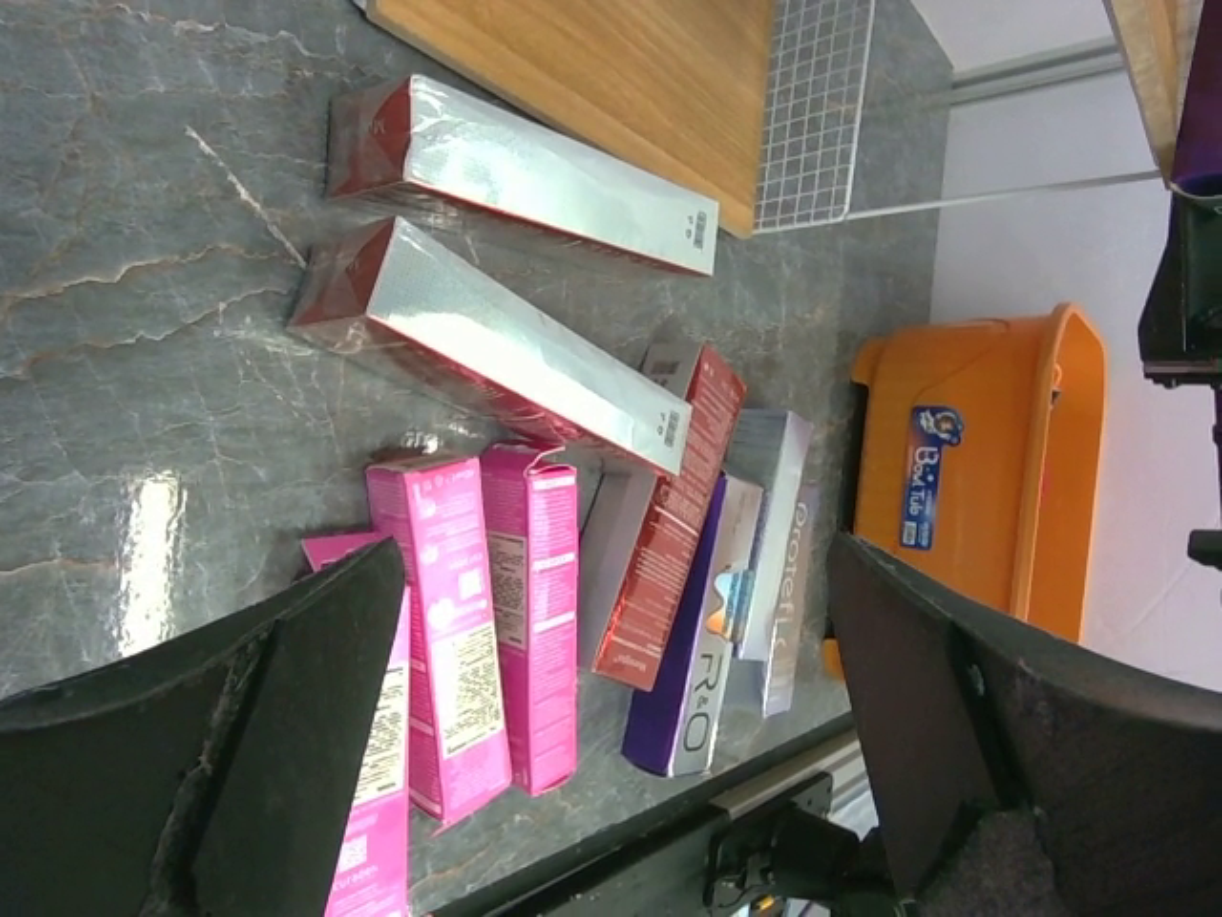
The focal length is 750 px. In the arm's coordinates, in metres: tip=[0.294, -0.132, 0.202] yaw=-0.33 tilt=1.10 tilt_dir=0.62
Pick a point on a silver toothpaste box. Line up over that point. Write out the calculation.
Silver toothpaste box: at (413, 138)
Where the gripper would land: (224, 490)
Error right in the image ≈ 0.042 m
Error up in the image ≈ 0.123 m
Image right, in the arm's axes = (cos(yaw), sin(yaw)) = (cos(-0.33), sin(-0.33)) = (0.946, -0.324)
Image up, in the arm's axes = (-sin(yaw), cos(yaw)) = (0.324, 0.946)
Move = error right × image right + error up × image up = 0.042 × (0.946, -0.324) + 0.123 × (0.324, 0.946) = (0.080, 0.103) m
New position = tip + move = (0.294, -0.132) + (0.080, 0.103) = (0.374, -0.029) m
Distance to move = √(0.080² + 0.103²) = 0.130 m
Lined up before moving (within 0.02 m)? 0.130 ≥ 0.02, so no
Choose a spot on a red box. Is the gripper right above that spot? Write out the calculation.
Red box: at (646, 516)
Where the gripper would land: (224, 490)
Error right in the image ≈ 0.201 m
Error up in the image ≈ -0.028 m
Image right, in the arm's axes = (cos(yaw), sin(yaw)) = (cos(-0.33), sin(-0.33)) = (0.946, -0.324)
Image up, in the arm's axes = (-sin(yaw), cos(yaw)) = (0.324, 0.946)
Move = error right × image right + error up × image up = 0.201 × (0.946, -0.324) + (-0.028) × (0.324, 0.946) = (0.181, -0.092) m
New position = tip + move = (0.294, -0.132) + (0.181, -0.092) = (0.475, -0.224) m
Distance to move = √(0.181² + (-0.092)²) = 0.203 m
Lined up (within 0.02 m)? 0.203 ≥ 0.02, so no
